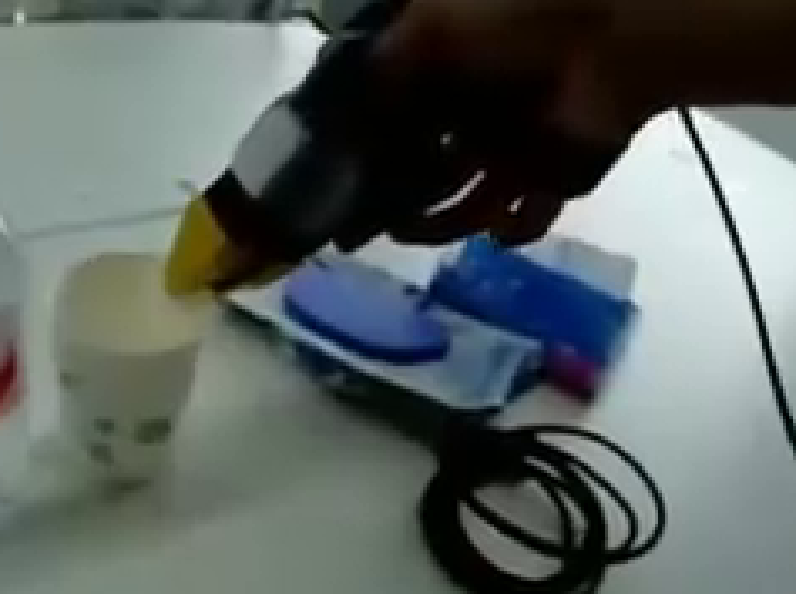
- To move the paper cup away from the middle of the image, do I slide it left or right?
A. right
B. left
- B.
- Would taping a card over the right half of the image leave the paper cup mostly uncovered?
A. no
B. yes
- B.
